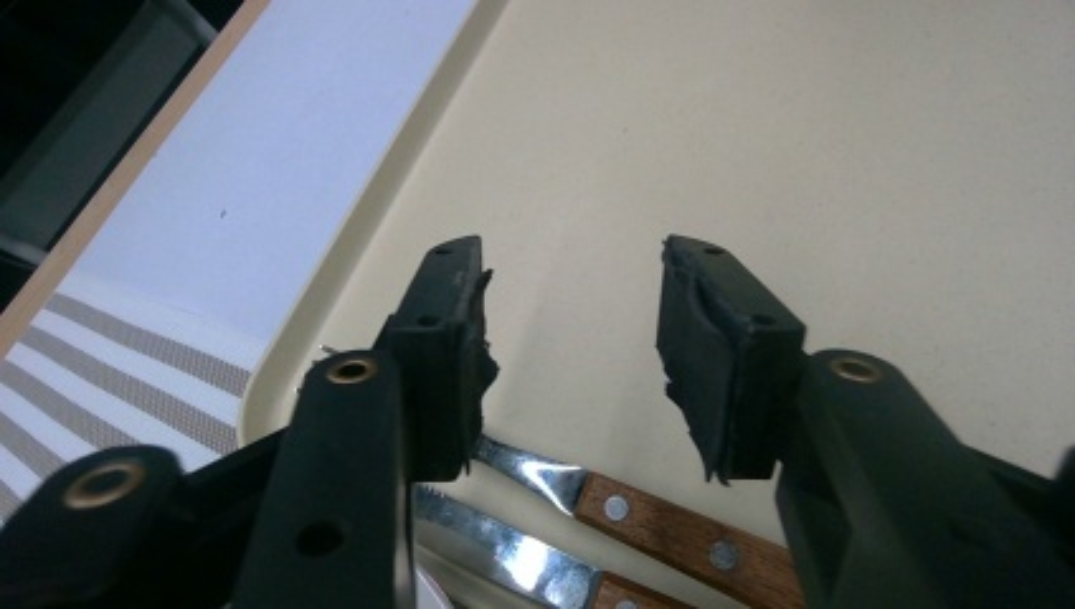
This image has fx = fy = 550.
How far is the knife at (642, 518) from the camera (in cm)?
13.2
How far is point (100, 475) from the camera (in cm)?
6.0
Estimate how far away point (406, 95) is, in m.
0.288
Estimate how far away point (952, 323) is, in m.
0.139
